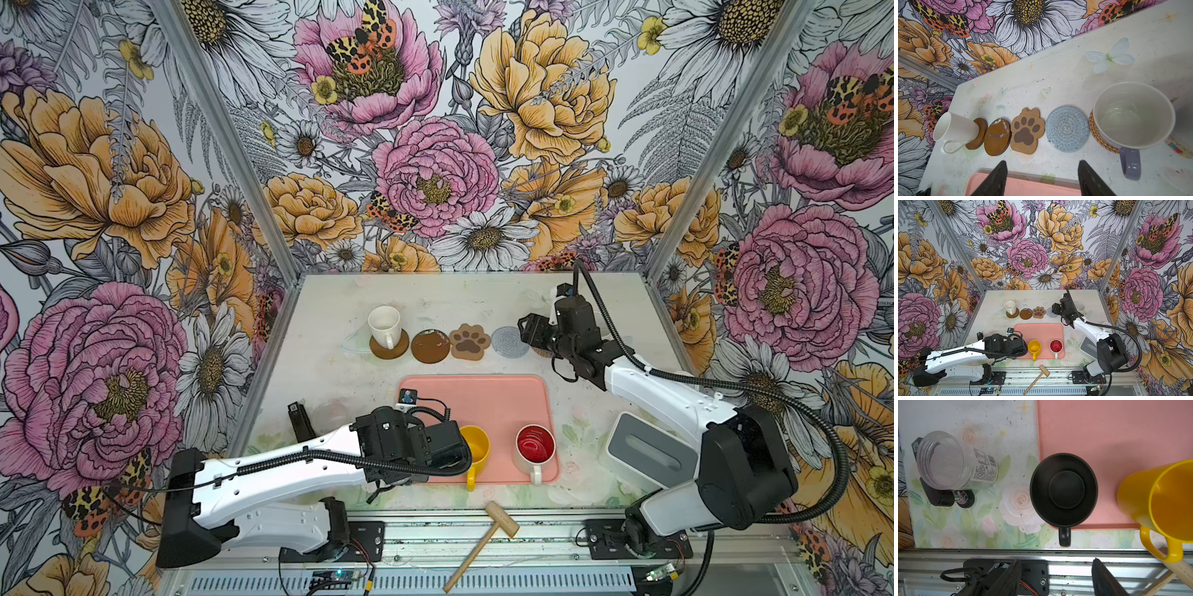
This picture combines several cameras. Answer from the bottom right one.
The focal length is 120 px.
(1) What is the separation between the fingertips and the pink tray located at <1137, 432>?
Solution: 9.7 in
